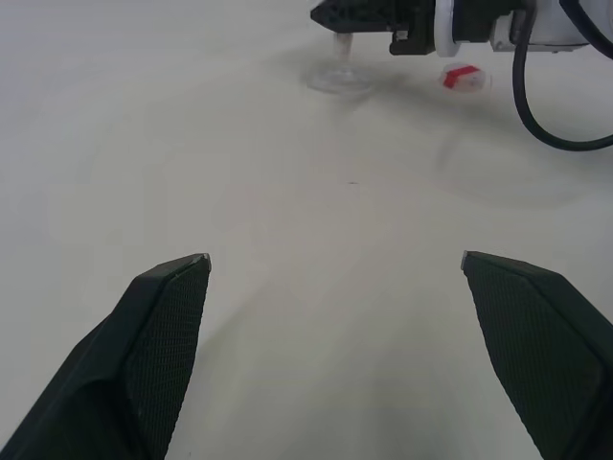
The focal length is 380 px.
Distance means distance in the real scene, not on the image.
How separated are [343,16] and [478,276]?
0.907 feet

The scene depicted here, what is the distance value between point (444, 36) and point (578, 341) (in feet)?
0.837

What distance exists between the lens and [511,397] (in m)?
0.081

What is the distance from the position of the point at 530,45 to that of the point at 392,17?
96mm

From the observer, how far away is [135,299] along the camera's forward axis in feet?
0.230

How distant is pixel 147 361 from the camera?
0.064 meters

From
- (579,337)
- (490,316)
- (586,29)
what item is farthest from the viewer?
(586,29)

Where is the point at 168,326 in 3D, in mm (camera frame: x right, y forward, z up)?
(-27, 73, -18)

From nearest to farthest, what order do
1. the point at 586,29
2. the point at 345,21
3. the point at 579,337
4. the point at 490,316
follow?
the point at 579,337
the point at 490,316
the point at 586,29
the point at 345,21

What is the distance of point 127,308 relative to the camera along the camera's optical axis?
0.068m

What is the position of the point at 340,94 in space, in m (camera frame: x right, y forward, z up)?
(0.031, 0.343, 0.124)

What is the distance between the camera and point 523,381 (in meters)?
0.077

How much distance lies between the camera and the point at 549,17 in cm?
23.2

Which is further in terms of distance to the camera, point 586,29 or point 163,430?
point 586,29

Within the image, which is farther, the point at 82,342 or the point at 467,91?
the point at 467,91

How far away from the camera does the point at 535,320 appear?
2.83 inches

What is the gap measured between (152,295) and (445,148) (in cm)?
26.8

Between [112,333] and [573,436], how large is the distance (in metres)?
0.080

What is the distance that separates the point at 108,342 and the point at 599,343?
0.080 m

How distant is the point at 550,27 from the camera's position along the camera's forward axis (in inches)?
9.24

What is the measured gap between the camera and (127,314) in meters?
0.066

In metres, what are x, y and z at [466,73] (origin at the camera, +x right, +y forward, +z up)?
(0.162, 0.378, 0.159)
